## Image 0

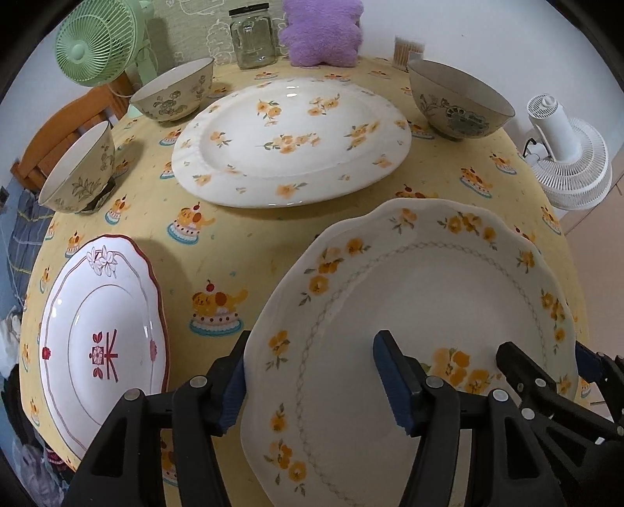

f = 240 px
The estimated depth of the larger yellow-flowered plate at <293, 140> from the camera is 197 mm.
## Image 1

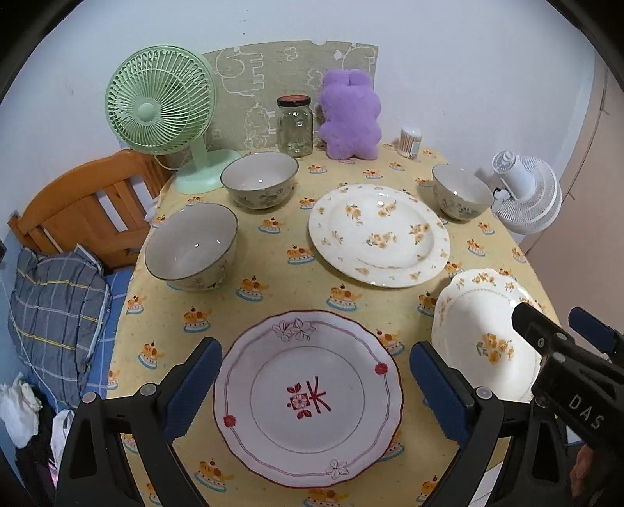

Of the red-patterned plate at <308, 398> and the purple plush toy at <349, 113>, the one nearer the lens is the red-patterned plate.
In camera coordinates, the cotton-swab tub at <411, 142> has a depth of 490 mm.
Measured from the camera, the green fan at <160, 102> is 232 mm away.
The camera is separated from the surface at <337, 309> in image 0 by 122 mm.
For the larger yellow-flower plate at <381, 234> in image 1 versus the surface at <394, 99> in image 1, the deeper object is the surface at <394, 99> in image 1.
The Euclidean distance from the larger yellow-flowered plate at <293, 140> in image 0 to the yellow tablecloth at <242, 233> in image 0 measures 105 mm.
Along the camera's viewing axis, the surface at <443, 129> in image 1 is 541 mm out.
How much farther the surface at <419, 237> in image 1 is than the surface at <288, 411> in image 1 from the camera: 129 mm.
